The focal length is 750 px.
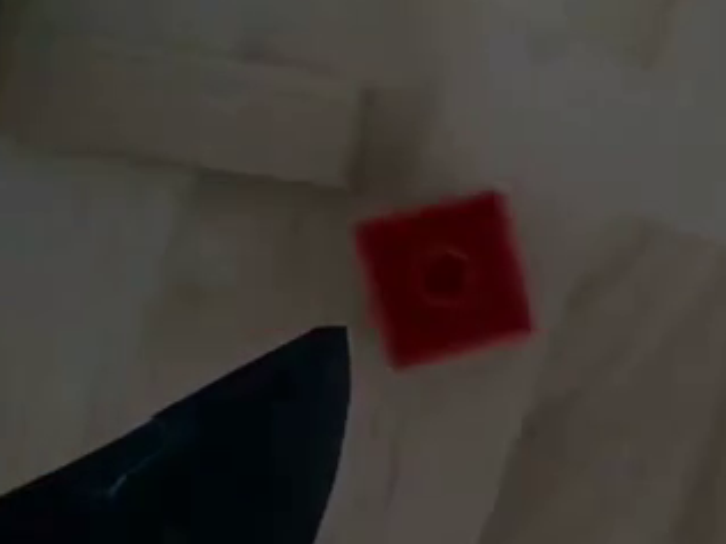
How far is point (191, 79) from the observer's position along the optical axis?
0.543 ft

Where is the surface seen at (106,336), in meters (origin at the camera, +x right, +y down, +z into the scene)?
(-0.057, 0.014, 0.184)

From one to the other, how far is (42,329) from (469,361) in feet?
0.319

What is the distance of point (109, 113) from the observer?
0.554 feet

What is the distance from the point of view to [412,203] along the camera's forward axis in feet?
0.578

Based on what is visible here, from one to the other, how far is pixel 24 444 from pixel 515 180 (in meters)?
0.128

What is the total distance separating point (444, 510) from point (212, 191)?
0.307ft

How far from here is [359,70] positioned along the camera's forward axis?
6.85 inches

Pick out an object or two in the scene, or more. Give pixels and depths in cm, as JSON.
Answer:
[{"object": "small red block", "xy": [444, 281], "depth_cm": 15.5}]

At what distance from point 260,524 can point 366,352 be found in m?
0.096

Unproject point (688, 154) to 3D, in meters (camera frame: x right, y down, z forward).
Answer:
(0.079, -0.028, 0.170)

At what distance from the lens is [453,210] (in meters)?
0.152

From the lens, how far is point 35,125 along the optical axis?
0.579 feet

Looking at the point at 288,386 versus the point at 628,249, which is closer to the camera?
the point at 288,386

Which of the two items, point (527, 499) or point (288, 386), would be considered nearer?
point (288, 386)

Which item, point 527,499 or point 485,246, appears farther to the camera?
point 527,499

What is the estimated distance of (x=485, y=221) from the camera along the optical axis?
0.153 metres

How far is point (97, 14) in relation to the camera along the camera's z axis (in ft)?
0.578
